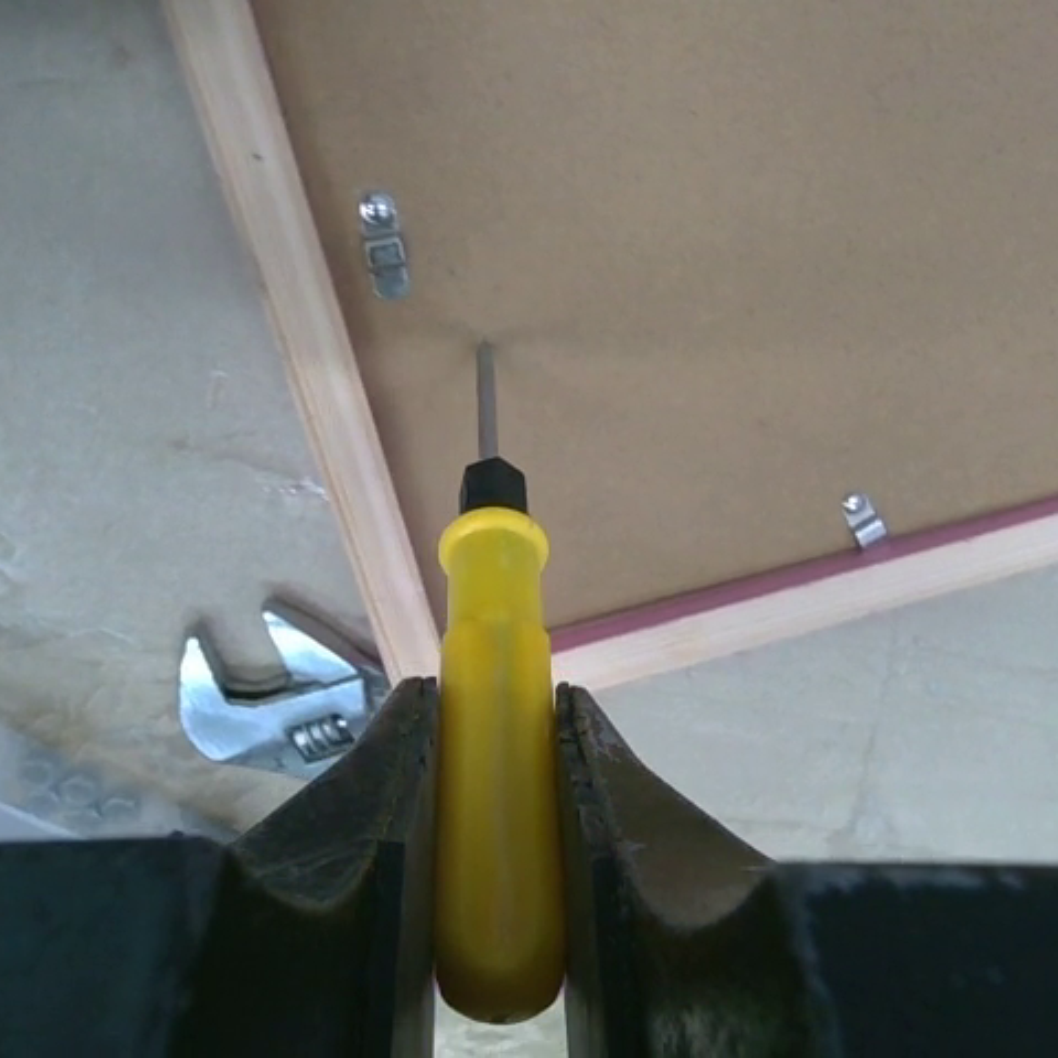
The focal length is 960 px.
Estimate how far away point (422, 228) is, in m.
0.208
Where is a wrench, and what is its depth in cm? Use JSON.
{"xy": [278, 706], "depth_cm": 25.6}
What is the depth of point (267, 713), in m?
0.256
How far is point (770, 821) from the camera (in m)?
0.314
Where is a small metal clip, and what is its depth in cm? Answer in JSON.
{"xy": [384, 241], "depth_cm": 20.8}
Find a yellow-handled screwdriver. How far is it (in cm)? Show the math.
Pixel: (499, 638)
Endpoints: (439, 685), (552, 685)
Size in pixels = 552 - 439 = 113 px
True size ≈ 1.6 cm
Distance from the camera = focal length · true size / size in pixels = 960 · 1.6 / 113 = 13.6 cm
